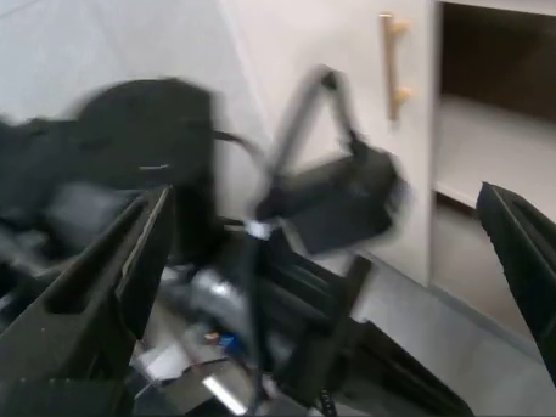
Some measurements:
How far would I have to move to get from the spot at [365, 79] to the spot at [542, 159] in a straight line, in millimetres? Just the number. 319
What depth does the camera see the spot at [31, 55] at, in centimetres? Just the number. 62.1
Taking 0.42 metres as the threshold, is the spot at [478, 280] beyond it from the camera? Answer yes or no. Yes
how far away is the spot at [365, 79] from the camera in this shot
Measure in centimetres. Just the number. 60.4
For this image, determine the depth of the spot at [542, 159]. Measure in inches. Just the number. 24.3
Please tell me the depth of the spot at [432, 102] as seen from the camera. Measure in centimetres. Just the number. 52.5
